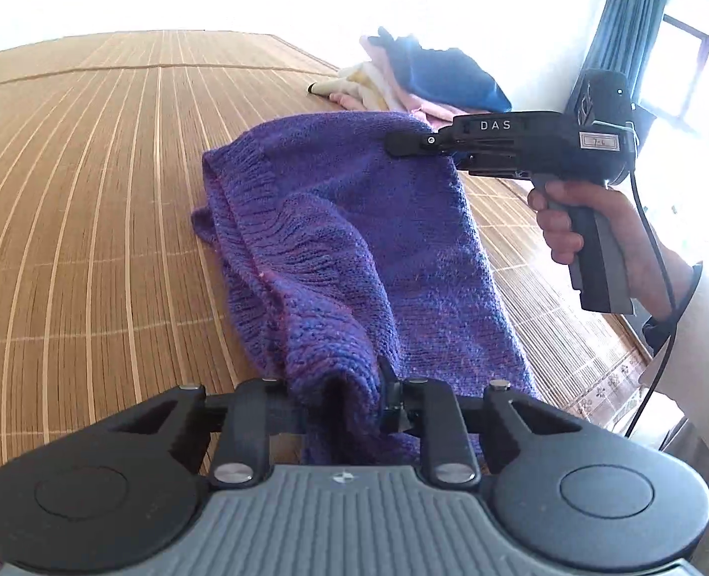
Tell me the distance from the viewpoint to the purple sweater at x=347, y=242. In mm, please. Leave out the unit.
187
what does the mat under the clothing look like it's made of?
it looks like it's made of thin bamboo strips.
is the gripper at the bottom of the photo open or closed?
closed on some fabric
What's the depth of the spot at pixel x=128, y=321 in this frame (mm)? Leave out the unit.
190
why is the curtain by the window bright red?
the curtain by the window is actually blue, not red.
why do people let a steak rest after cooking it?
resting helps the meat hold on to its juices when you cut it.
Camera distance of the mat at x=72, y=212 (mm)? Leave out the unit.
231
